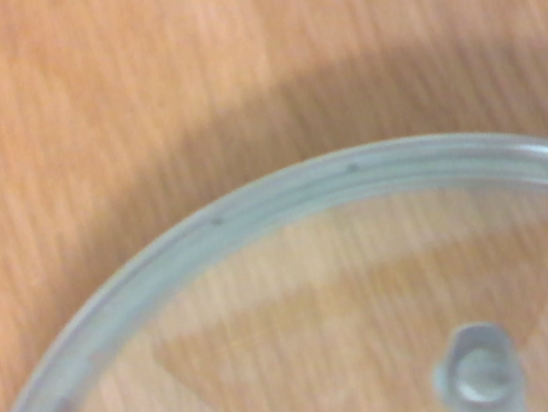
Can you tell how far the spot at pixel (x=456, y=24) is from the camera? A rough figure will do.
Answer: 20 cm
Camera-to-spot at pixel (x=23, y=43) range? A rough figure will do.
Answer: 20 cm
Depth reading at the spot at pixel (x=309, y=135)? A rough figure will do.
Answer: 20 cm
From where this photo was taken, how far away is the spot at pixel (x=400, y=284)? A rough figure will do.
Answer: 20 cm
How far does the camera sit from the spot at pixel (x=94, y=313)? A rough figure will do.
Answer: 19 cm
the depth at the spot at pixel (x=422, y=134)? A rough figure will do.
Answer: 19 cm
For this image, determine the depth of the spot at pixel (x=262, y=404). A rough figure will do.
Answer: 20 cm
